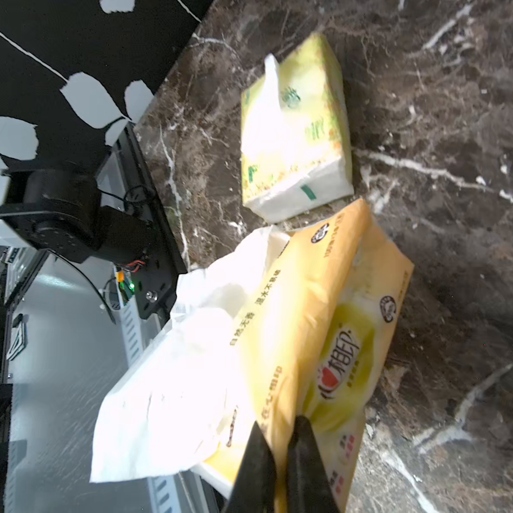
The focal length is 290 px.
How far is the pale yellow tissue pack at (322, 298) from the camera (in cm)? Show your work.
Real size ≈ 8.9 cm
Edges: (276, 463), (349, 204)
Size in the image = sqrt((349 - 276)^2 + (463 - 204)^2) = 269 px
Distance = focal length * real size / size in the image = 290 * 8.9 / 269 = 9.6 cm
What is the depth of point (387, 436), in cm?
18.1
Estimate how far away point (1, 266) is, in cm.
95.5
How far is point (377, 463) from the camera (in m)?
0.18
